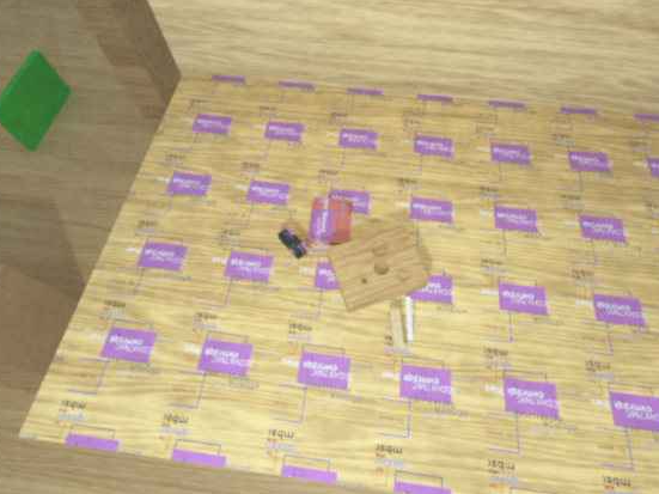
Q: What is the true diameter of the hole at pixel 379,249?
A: 36 mm
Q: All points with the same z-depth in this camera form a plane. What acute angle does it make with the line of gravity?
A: 63 deg
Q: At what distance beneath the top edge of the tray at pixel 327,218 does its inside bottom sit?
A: 10 mm
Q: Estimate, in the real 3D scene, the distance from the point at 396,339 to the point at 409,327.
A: 47 mm
